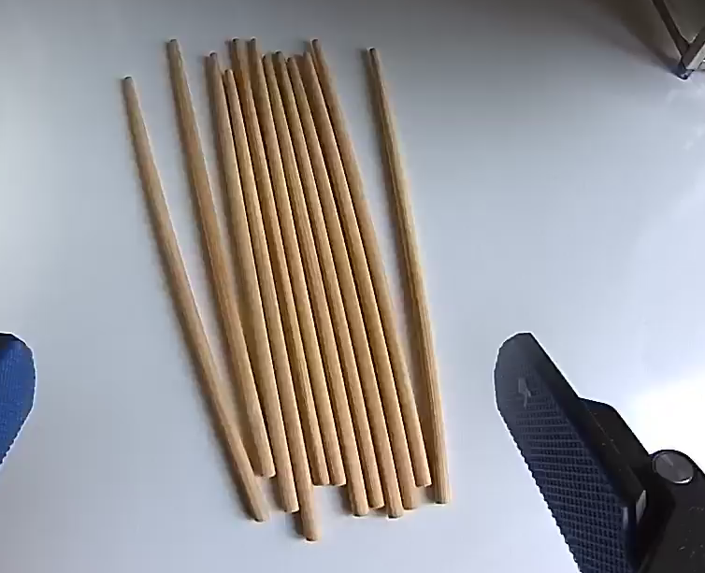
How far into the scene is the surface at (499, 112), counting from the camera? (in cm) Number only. 30.6
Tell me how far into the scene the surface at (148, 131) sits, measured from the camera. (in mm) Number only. 281
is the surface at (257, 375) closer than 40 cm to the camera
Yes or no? yes
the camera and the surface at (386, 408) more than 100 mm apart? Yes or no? yes
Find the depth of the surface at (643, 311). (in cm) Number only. 27.8
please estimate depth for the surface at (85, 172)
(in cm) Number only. 27.0
